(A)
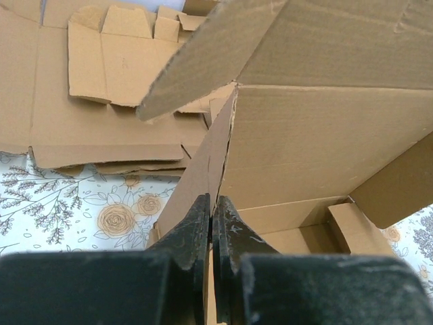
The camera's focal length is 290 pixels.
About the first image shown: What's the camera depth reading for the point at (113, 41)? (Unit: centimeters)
49 centimeters

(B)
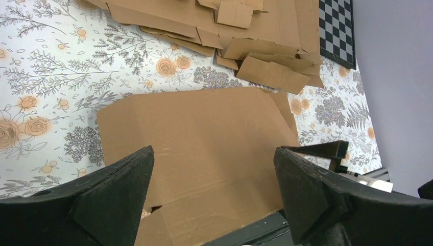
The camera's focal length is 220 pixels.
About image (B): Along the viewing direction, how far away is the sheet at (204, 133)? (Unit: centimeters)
36 centimeters

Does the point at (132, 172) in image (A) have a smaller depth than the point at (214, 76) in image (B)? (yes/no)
yes

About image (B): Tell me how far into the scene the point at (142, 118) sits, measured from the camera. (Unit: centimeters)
33 centimeters

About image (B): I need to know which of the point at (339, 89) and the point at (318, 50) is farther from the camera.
the point at (339, 89)

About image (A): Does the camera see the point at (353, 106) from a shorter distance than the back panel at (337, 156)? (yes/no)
yes

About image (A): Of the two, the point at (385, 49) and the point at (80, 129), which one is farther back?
the point at (80, 129)

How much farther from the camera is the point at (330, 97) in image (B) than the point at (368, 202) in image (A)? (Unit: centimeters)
35 centimeters

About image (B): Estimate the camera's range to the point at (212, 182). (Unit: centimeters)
31 centimeters

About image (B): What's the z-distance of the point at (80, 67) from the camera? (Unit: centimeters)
37 centimeters

